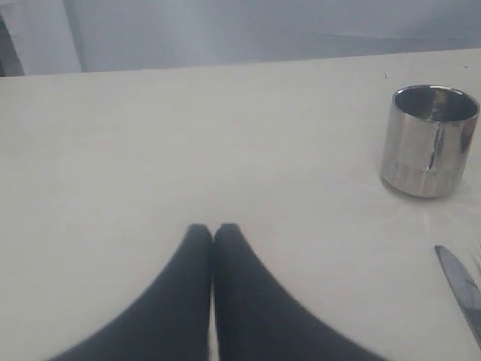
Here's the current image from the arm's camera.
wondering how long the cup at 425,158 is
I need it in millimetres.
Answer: 99 millimetres.
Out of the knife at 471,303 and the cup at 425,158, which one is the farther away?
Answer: The cup.
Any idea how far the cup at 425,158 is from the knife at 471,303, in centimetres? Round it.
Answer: 12 centimetres.
